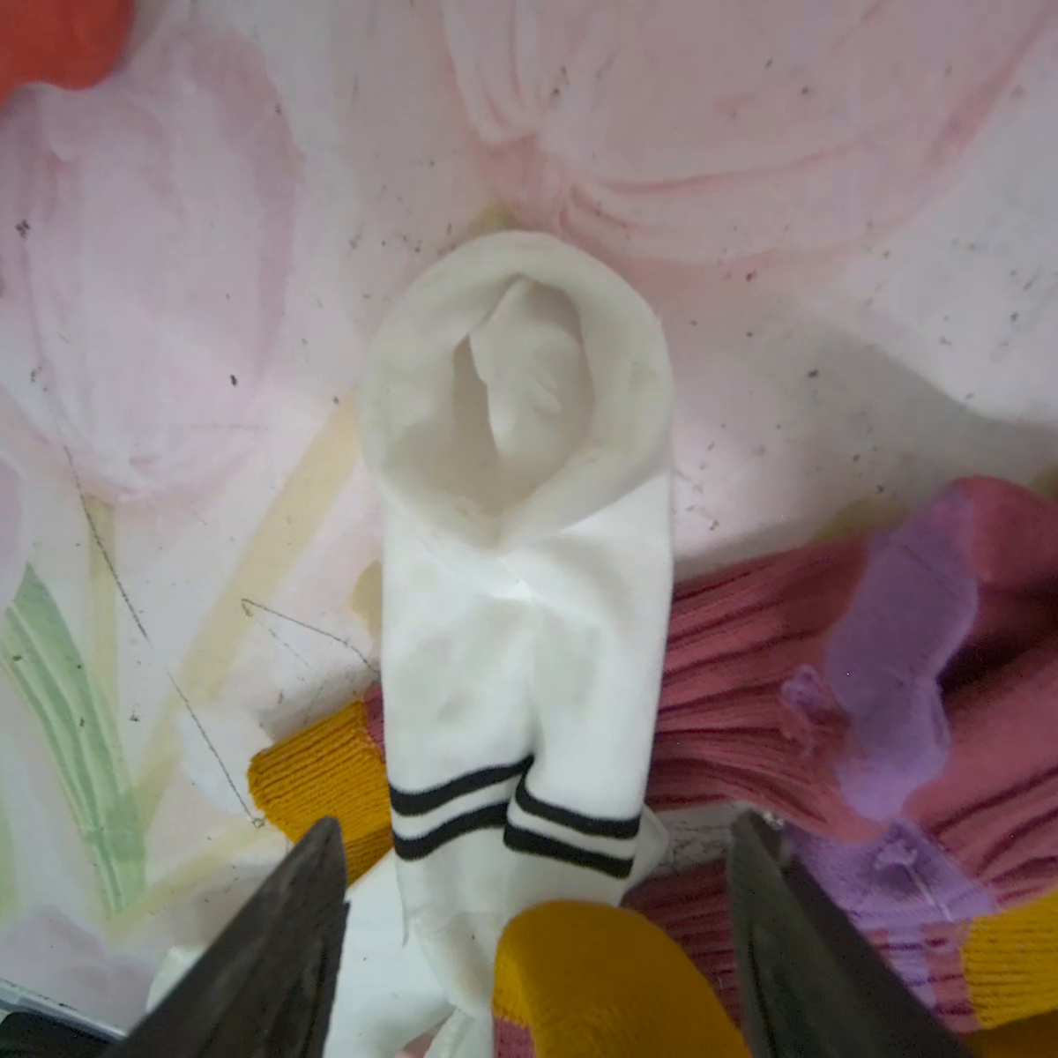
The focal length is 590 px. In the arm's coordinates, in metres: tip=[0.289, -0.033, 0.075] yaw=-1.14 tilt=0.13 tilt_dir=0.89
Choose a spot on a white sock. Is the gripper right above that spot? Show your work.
White sock: at (488, 740)
Going straight down, the gripper lands at: (549, 694)
Error right in the image ≈ -0.013 m
Error up in the image ≈ -0.013 m
Image right, in the arm's axes = (cos(yaw), sin(yaw)) = (cos(-1.14), sin(-1.14)) = (0.418, -0.909)
Image up, in the arm's axes = (-sin(yaw), cos(yaw)) = (0.909, 0.418)
Move = error right × image right + error up × image up = -0.013 × (0.418, -0.909) + (-0.013) × (0.909, 0.418) = (-0.017, 0.006) m
Target = tip + move = (0.289, -0.033) + (-0.017, 0.006) = (0.272, -0.027) m
Length of the move = √((-0.017)² + 0.006²) = 0.018 m
Lined up (within 0.02 m)? 0.018 < 0.02, so yes
